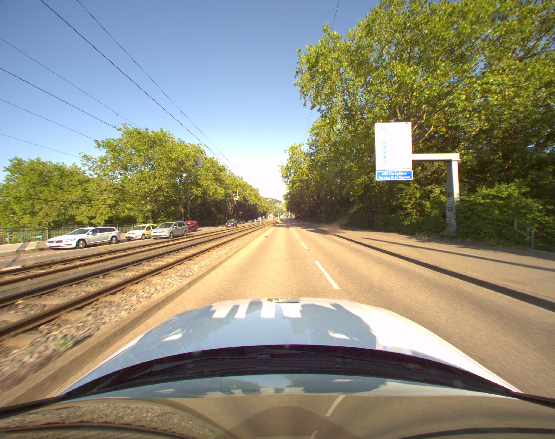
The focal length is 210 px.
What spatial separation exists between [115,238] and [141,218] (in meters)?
15.6

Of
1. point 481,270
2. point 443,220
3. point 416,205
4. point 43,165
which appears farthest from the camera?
point 43,165

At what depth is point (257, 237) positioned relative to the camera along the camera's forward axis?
16.8 m

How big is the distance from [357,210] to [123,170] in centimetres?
3384

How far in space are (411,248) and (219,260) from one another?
7.80 m

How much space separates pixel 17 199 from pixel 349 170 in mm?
58438

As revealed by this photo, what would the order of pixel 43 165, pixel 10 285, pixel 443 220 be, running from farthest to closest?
pixel 43 165, pixel 443 220, pixel 10 285

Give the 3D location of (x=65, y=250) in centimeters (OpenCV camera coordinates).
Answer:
(-1382, 201, 1331)

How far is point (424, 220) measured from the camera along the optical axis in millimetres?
13222

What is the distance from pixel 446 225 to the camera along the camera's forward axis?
1198 cm

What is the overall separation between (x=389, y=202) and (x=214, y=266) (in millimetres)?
14721

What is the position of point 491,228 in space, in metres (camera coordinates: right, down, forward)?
(9.16, 0.43, 9.07)

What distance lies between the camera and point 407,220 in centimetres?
1438

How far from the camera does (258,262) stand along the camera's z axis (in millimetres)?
7191

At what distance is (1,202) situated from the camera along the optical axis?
4199cm

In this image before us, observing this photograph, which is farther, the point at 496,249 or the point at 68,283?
the point at 496,249

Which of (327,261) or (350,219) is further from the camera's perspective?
(350,219)

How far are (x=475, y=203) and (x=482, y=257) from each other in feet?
15.3

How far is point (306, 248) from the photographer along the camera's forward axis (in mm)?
10519

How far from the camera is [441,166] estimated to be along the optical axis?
42.5 feet

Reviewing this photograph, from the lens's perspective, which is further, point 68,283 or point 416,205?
point 416,205

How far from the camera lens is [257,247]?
36.5ft

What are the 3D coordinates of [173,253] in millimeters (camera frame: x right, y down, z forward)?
(-4808, 1554, 9251)
